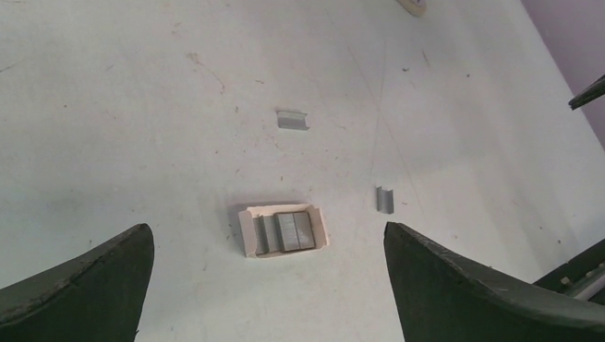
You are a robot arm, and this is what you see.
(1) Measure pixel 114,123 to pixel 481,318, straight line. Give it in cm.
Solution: 23.6
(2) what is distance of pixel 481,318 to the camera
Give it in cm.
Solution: 8.4
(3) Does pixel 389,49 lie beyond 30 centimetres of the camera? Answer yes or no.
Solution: yes
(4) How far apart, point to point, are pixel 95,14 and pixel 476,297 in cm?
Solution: 29.4
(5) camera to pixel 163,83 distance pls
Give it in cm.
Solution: 27.8
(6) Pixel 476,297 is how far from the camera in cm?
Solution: 8.6
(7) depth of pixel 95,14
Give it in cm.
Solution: 27.1
